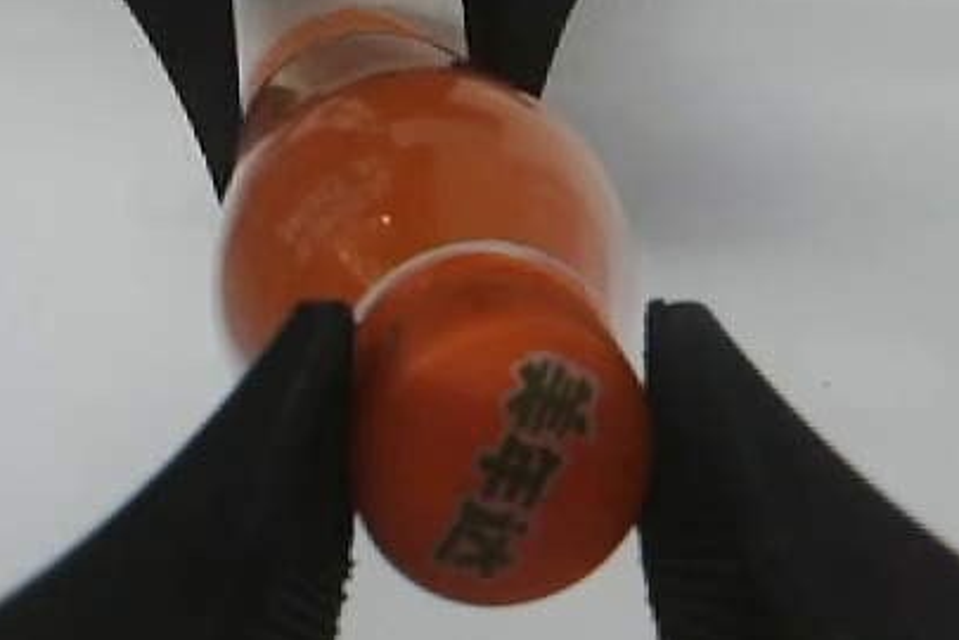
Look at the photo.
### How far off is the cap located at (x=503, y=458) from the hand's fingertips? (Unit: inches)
0.6 in

